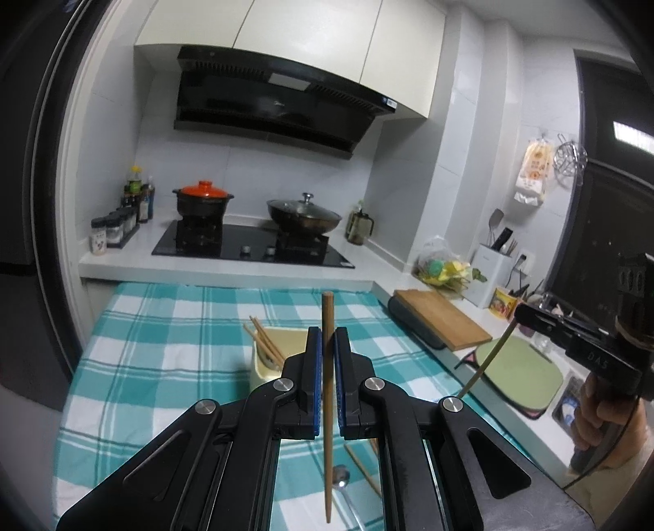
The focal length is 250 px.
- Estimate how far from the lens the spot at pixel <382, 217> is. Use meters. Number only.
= 1.248
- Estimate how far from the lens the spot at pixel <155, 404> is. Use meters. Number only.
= 0.309
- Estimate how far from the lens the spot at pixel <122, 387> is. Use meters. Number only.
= 0.304
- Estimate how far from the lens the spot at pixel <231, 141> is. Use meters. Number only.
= 1.017
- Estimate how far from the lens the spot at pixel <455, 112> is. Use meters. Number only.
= 0.835
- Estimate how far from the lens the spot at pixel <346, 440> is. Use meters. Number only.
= 0.358
